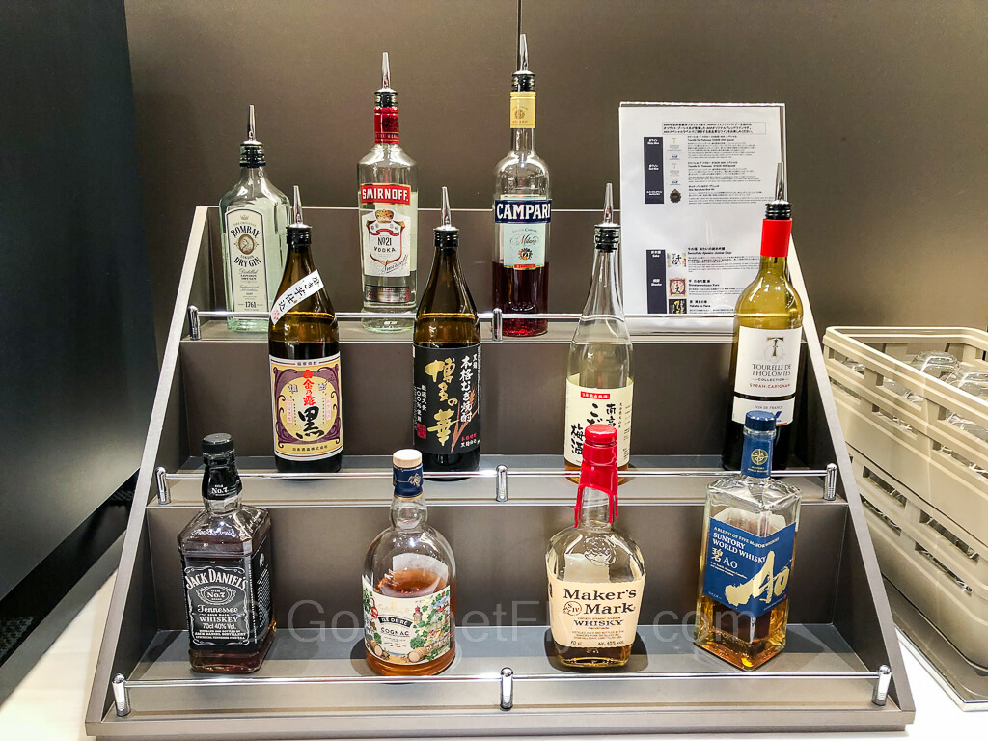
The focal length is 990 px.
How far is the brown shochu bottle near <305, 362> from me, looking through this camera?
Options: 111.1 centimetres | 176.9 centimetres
111.1 centimetres
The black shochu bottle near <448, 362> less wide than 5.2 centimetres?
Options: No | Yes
No
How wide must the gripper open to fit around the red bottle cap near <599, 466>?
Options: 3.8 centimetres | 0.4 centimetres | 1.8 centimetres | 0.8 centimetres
3.8 centimetres
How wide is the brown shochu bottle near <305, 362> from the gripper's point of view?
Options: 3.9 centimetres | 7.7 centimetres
7.7 centimetres
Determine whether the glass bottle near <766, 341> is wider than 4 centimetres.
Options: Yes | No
Yes
